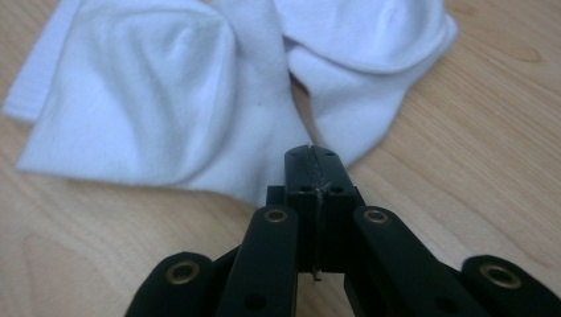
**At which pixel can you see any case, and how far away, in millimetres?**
I can't tell, because I don't see any case.

